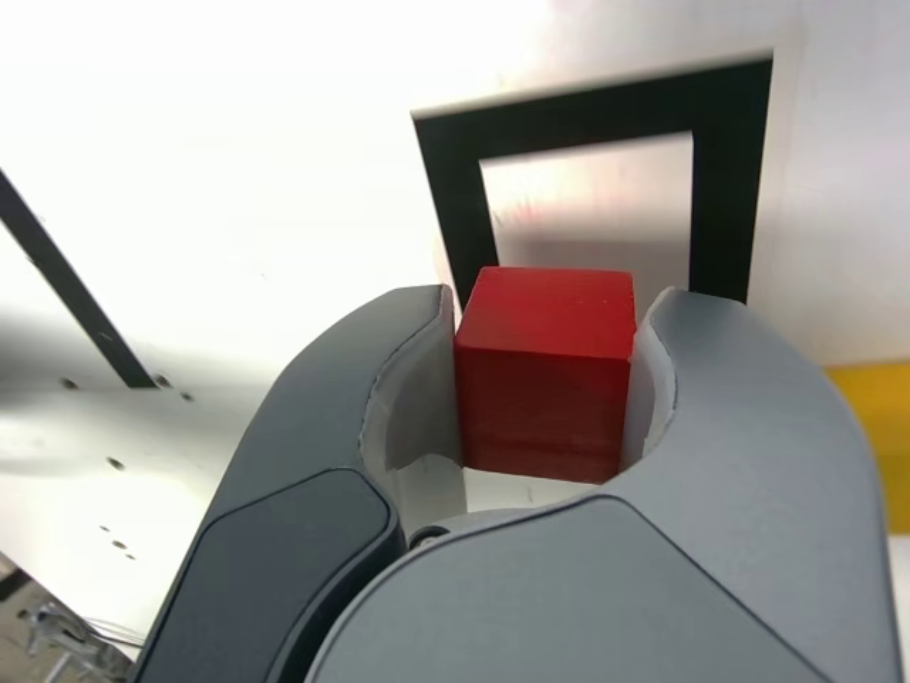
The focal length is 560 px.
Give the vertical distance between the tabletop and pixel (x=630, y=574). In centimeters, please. 13.5 centimeters.
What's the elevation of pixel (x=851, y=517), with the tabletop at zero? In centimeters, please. 12.4 centimeters.
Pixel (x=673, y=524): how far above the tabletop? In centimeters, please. 12.8 centimeters.
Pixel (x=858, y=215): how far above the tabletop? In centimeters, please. 0.0 centimeters.
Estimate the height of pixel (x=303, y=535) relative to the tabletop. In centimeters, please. 13.4 centimeters.
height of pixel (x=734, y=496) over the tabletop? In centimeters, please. 12.3 centimeters.
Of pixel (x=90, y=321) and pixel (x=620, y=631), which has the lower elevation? Pixel (x=90, y=321).
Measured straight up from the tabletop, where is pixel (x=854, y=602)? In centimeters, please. 13.4 centimeters.
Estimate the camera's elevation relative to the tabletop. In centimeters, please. 16.6 centimeters.
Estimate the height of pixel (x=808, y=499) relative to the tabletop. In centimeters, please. 12.2 centimeters.
